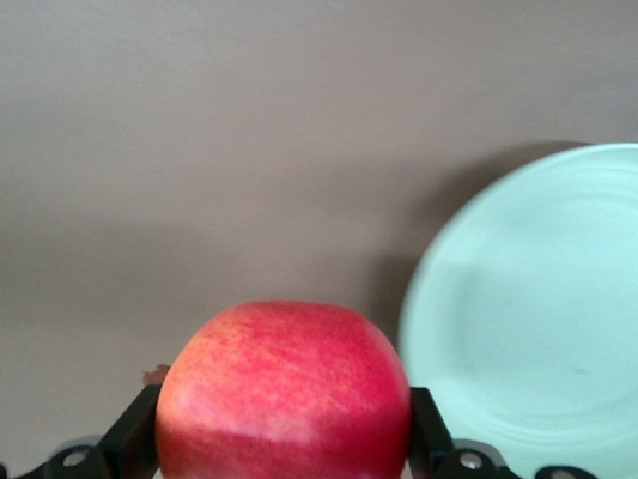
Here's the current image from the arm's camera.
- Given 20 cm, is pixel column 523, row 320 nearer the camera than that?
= No.
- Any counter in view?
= Yes.
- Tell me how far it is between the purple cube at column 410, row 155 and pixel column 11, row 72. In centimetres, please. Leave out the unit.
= Not in view.
